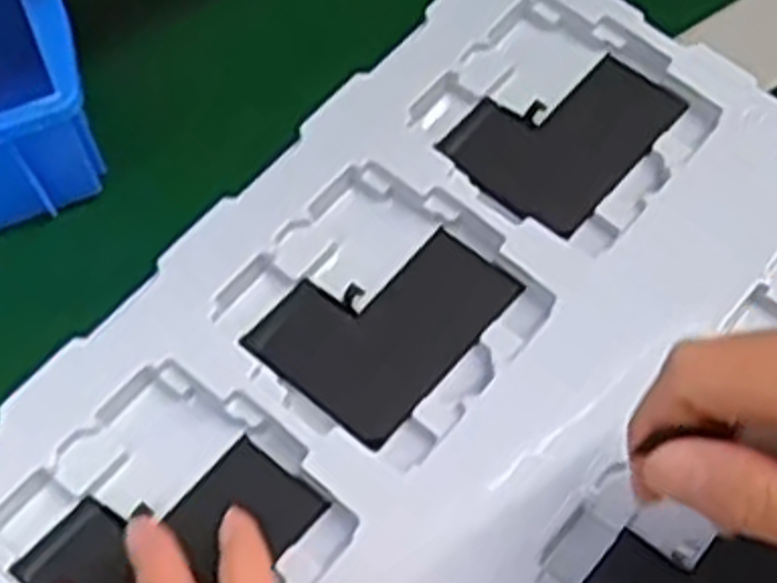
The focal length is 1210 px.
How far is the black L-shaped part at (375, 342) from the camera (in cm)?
41.8
